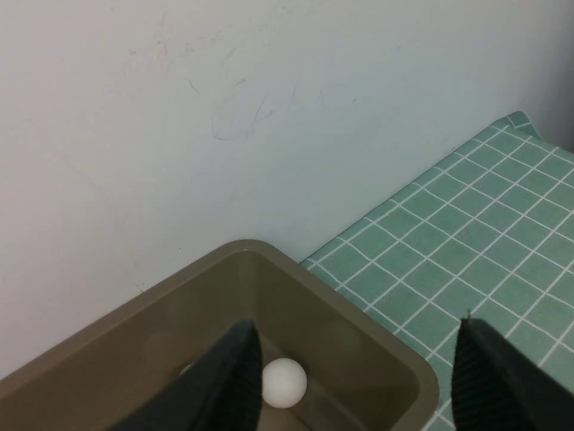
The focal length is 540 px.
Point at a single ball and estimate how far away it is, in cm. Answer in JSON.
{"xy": [284, 382], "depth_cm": 43.9}
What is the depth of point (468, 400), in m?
0.11
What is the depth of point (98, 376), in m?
0.42
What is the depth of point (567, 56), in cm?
85.2
